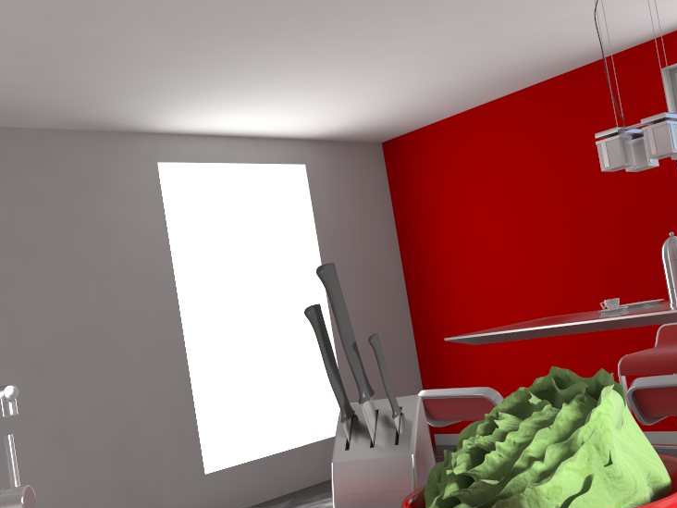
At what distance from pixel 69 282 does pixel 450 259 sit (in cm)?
298

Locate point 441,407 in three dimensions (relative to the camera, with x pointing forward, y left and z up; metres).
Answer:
(2.93, -0.37, -0.55)

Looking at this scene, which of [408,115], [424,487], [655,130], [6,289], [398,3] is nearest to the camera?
[424,487]

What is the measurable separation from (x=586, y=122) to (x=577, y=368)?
1721mm

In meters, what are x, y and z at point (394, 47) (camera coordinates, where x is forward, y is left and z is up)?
(4.59, -0.31, 1.14)

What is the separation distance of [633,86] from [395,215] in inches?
91.1

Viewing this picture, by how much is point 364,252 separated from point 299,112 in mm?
1507

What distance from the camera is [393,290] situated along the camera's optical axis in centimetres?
685

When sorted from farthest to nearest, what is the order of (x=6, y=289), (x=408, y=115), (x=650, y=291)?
(x=408, y=115) → (x=650, y=291) → (x=6, y=289)

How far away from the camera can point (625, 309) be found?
11.4 ft

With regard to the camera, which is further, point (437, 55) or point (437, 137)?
point (437, 137)

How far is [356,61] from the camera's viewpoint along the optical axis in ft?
15.5

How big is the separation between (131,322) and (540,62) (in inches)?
123

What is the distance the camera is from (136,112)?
16.5 feet

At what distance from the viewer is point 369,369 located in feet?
21.4

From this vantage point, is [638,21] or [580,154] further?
[580,154]

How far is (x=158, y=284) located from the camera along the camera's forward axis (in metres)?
5.40

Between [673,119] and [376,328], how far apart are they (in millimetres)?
3789

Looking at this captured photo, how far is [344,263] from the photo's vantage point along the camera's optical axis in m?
6.53

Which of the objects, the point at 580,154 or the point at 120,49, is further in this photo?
the point at 580,154

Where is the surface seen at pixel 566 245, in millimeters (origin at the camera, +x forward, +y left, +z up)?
(5786, -1616, 59)

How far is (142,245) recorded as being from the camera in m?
5.37

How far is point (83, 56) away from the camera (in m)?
4.00
